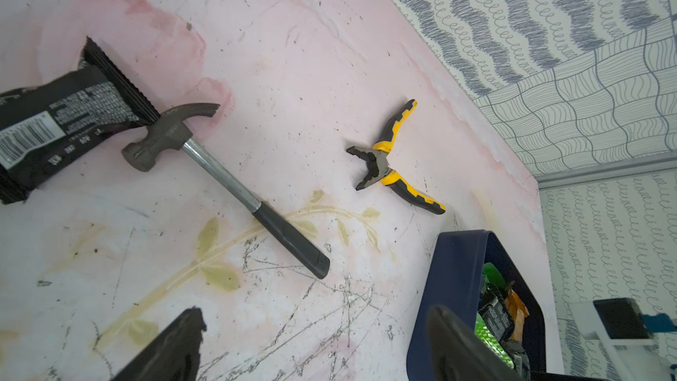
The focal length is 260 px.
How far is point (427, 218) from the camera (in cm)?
35.3
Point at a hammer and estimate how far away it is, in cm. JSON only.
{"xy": [170, 134], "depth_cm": 16.6}
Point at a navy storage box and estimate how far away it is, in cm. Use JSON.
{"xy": [465, 249], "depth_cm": 31.0}
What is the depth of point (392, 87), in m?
0.370
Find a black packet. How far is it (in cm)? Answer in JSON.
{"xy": [18, 134], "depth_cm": 12.0}
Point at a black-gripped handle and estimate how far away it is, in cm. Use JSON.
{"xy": [269, 217], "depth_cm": 19.9}
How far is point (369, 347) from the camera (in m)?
0.245
